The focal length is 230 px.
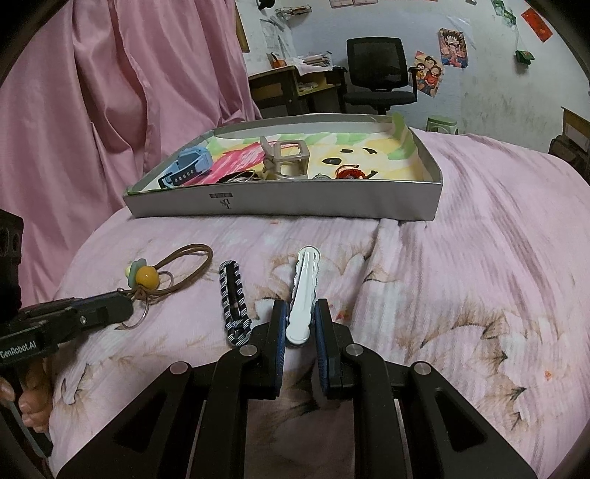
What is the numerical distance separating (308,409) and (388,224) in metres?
0.132

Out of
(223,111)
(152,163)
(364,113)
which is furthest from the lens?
(364,113)

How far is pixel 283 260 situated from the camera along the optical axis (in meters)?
0.145

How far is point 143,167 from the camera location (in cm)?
53.3

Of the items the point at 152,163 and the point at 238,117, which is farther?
the point at 238,117

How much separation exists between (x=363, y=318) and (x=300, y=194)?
0.103m

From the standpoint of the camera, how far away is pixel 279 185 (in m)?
0.167

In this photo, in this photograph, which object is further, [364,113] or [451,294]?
[364,113]

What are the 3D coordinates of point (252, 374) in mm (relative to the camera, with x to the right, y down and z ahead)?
(-15, 44, 69)

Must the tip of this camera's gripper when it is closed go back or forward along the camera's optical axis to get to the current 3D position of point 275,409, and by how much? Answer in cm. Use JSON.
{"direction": "back", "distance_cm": 4.7}

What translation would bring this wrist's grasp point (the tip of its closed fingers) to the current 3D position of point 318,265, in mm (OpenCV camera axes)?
(12, -26, 9)

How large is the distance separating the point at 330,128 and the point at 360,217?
248mm

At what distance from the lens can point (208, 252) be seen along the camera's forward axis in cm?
15.2

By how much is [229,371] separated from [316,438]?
1.90 inches

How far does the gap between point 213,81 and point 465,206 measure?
0.962m

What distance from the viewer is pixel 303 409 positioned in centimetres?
8.2

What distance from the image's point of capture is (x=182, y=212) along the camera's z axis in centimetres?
21.0

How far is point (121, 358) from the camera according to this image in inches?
3.46

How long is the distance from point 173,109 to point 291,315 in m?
0.862

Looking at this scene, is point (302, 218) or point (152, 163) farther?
point (152, 163)

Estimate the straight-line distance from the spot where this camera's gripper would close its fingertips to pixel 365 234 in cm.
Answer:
7.1

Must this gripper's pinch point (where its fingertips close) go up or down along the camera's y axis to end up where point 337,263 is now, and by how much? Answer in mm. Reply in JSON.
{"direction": "up", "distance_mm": 27}

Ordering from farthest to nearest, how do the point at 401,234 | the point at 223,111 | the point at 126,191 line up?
the point at 223,111, the point at 126,191, the point at 401,234

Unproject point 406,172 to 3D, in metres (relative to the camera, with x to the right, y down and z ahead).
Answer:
(0.117, -0.081, 0.212)

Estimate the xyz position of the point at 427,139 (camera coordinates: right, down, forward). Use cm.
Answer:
(22.7, -19.0, 31.5)

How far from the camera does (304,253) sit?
5.50 inches

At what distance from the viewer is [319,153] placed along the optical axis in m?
0.278
